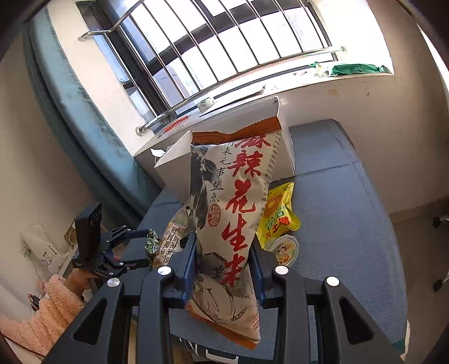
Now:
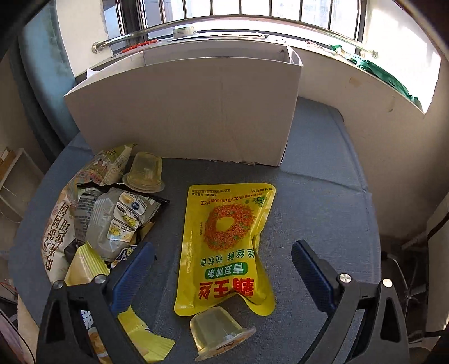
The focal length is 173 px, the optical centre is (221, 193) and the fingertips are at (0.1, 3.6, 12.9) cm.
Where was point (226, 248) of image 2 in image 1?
[274, 212]
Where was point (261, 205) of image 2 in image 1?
[286, 190]
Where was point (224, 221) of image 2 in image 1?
[271, 203]
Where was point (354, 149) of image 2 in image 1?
[347, 142]
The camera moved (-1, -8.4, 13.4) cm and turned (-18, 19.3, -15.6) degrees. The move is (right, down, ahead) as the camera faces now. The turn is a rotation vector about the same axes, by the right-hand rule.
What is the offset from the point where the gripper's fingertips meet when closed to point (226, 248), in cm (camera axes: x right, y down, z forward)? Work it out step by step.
Same point in image 1: (274, 212)
Lens distortion: small
Without the rotation = (274, 212) rotated by (18, -19.3, 15.6) degrees = (215, 163)
Shift in y = 163 - 248 = -85 px
Pixels from centre = 163 - 193 = -30 px
Depth = (focal length × move down - pixels from centre × move ahead) / shift = (173 × (-8.4) - (-30) × 13.4) / (-85) = (-1453.2 - (-402)) / (-85) = -1051.2 / (-85) = 12.4 cm
Right of the camera ≈ 0.4 cm
Down from the camera ≈ 4.1 cm
From the fingertips = (right, down, depth) - fingertips = (0.4, 4.1, 12.4) - (0.1, 3.6, 12.9) = (0.3, 0.5, -0.5) cm
Between the fingers? yes
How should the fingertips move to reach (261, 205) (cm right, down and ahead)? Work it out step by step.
Same point in image 1: (286, 190)
Lens distortion: small
Without the rotation = (286, 190) rotated by (18, -19.3, 15.6) degrees = (232, 146)
Shift in y = 146 - 205 = -59 px
Pixels from centre = 146 - 193 = -47 px
Depth = (focal length × move down - pixels from centre × move ahead) / shift = (173 × (-8.4) - (-47) × 13.4) / (-59) = (-1453.2 - (-629.8)) / (-59) = -823.4 / (-59) = 14.0 cm
Right of the camera = (x - centre x) × depth / focal length = (261 - 221) × 14.0 / 173 = 3.2 cm
Down from the camera = (y - centre y) × depth / focal length = (205 - 193) × 14.0 / 173 = 1.0 cm
From the fingertips = (right, down, depth) - fingertips = (3.2, 1.0, 14.0) - (0.1, 3.6, 12.9) = (3.1, -2.6, 1.1) cm
Between the fingers? no
